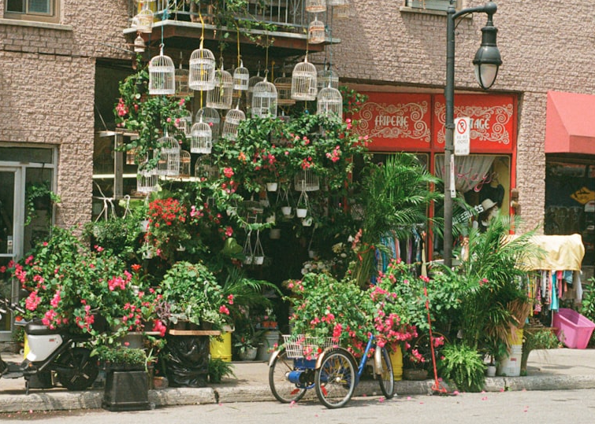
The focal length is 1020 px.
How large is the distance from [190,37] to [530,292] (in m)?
5.91

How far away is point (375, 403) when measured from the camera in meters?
11.6

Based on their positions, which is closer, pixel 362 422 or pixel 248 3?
pixel 362 422

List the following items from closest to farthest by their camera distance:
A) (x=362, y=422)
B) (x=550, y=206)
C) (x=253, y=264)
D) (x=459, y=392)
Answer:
1. (x=362, y=422)
2. (x=459, y=392)
3. (x=253, y=264)
4. (x=550, y=206)

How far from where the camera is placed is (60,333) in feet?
35.8

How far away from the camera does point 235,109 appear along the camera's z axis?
1422 centimetres

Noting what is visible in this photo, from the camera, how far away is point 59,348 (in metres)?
10.9

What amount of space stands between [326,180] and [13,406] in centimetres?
599

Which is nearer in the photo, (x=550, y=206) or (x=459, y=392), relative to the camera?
(x=459, y=392)

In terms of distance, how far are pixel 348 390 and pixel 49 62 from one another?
6366 mm

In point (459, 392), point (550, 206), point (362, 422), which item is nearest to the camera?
point (362, 422)

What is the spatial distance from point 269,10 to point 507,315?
5.74 meters

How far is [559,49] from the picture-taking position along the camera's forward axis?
17.7 meters

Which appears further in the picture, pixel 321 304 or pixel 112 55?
pixel 112 55

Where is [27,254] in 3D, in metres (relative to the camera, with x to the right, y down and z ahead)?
(-3.70, 0.58, 13.89)

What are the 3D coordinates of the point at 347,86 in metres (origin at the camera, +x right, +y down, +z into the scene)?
(0.79, -1.97, 16.13)

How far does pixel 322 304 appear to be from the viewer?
450 inches

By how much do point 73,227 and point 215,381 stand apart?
3458mm

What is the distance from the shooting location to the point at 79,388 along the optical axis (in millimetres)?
11136

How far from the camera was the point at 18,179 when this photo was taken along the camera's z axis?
552 inches

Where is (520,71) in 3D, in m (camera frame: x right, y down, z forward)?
(3.77, -2.39, 17.43)

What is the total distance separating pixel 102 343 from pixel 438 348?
14.1ft

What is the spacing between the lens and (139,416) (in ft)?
34.1
